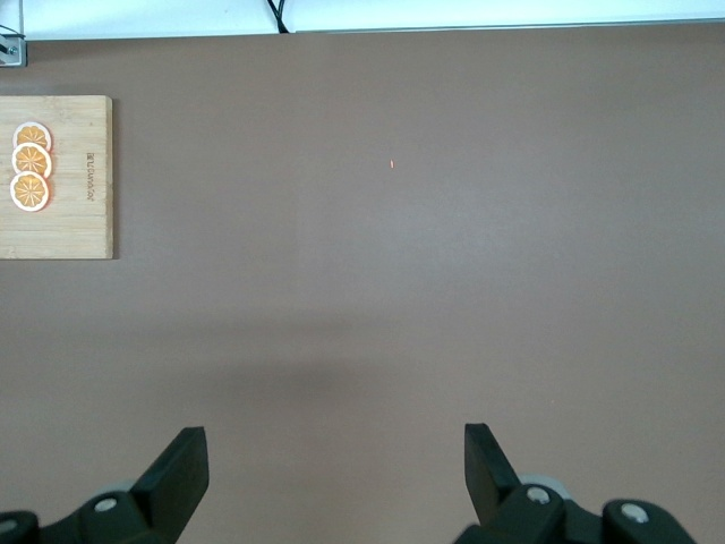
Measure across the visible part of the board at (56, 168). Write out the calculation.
Physical size: about 23.6 cm
Edge pixels: (56, 96), (56, 258)
Apparent size = 258 - 96 = 162 px
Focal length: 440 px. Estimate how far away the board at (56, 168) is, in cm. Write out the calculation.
Distance = focal length * physical size / apparent size = 440 * 23.6 / 162 = 64.1 cm
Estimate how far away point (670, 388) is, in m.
0.619
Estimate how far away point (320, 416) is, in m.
0.639
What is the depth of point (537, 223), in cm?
62.3
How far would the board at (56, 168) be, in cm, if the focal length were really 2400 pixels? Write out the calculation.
Distance = focal length * physical size / apparent size = 2400 * 23.6 / 162 = 349.6 cm
